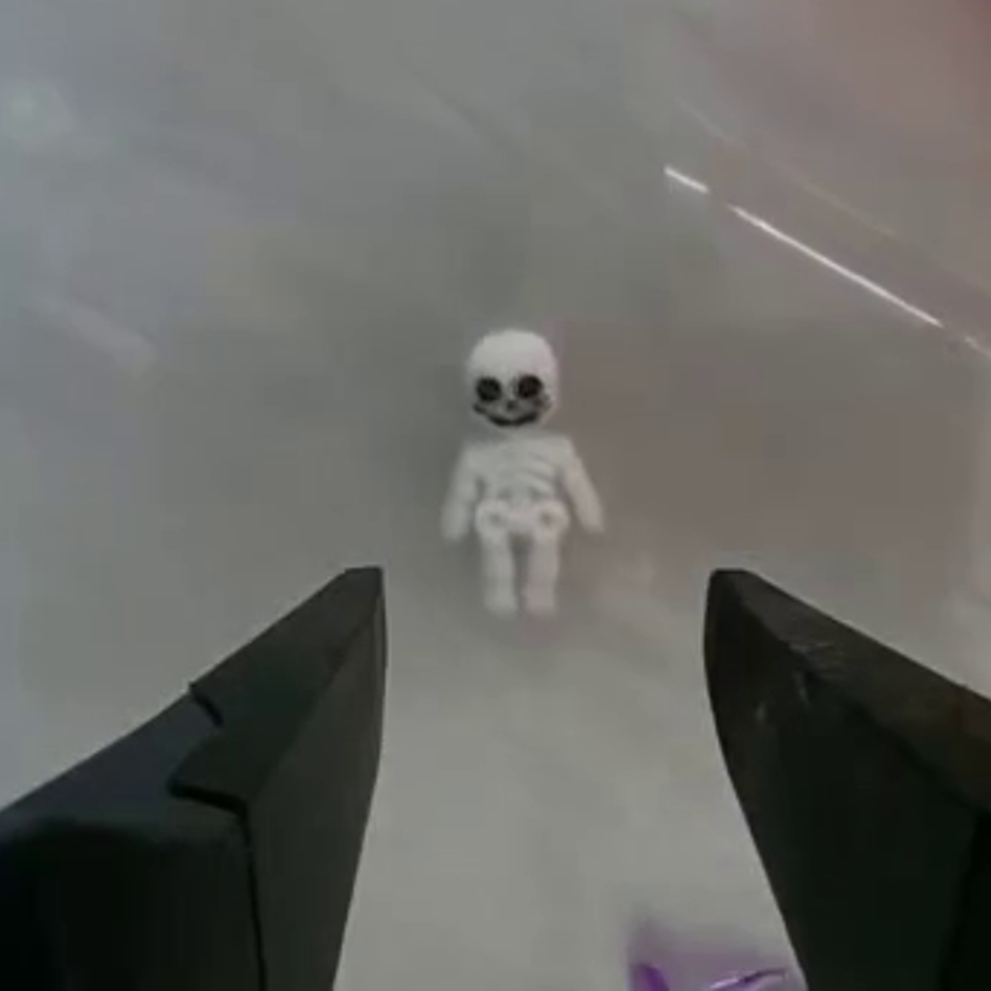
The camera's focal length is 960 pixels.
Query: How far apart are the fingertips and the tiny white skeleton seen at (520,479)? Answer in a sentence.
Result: The distance from the fingertips to the tiny white skeleton seen at (520,479) is 25 mm.
